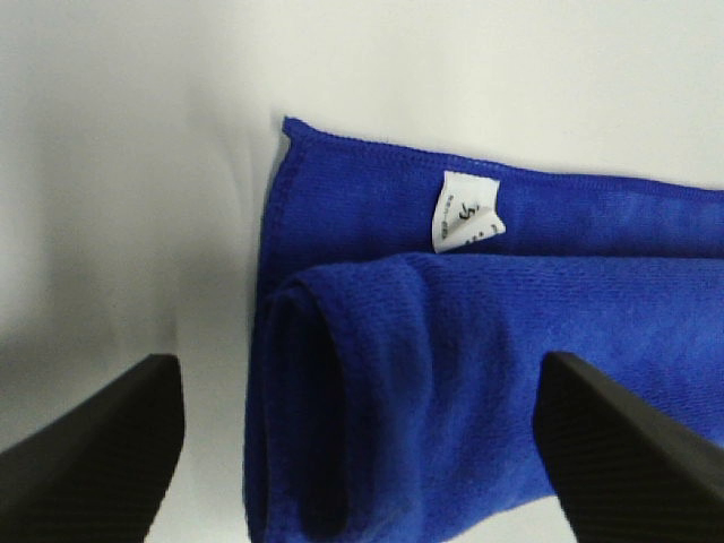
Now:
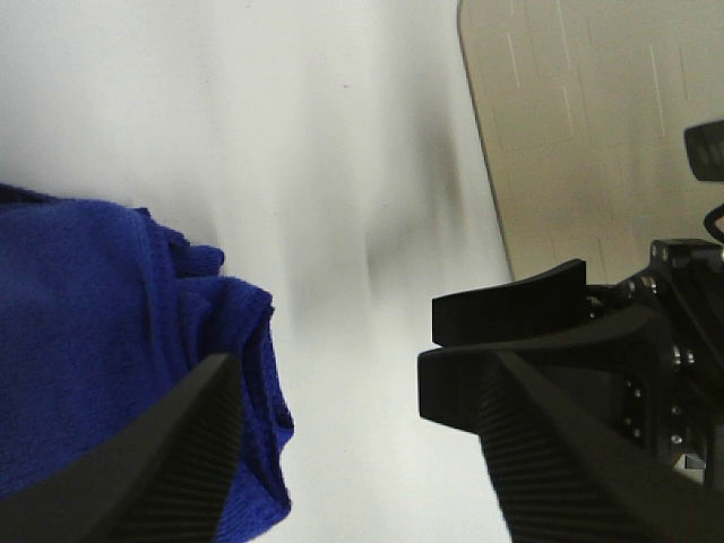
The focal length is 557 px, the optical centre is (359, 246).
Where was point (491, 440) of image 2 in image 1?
on the gripper
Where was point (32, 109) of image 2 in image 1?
[713, 160]
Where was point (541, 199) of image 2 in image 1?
out of view
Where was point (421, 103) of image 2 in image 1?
out of view
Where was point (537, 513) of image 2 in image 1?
on the gripper
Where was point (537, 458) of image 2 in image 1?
on the gripper
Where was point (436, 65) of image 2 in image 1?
out of view
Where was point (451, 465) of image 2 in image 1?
out of view
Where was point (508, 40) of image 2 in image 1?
out of view
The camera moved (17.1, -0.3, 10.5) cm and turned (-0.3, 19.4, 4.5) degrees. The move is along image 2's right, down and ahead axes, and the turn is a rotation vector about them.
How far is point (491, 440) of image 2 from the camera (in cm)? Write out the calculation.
In image 1: it moves with the camera, so can't triangulate
Estimated depth ≈ 11.4 cm
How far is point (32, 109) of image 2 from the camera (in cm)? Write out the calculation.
In image 1: (713, 160)
Lens distortion: small
With the camera's turn undone = (713, 160) rotated by (0.3, -19.4, -4.5) degrees = (482, 151)
Disparity in x = 482 - 32 = 450 px
Pixels from centre = 482 - 359 = 123 px
Depth = (focal length · move right - pixels from centre · move ahead) / disparity = (557 · 17.1 - 123 · 10.5) / 450 = (9524.7 - 1291.5) / 450 = 8233.2 / 450 = 18.3 cm
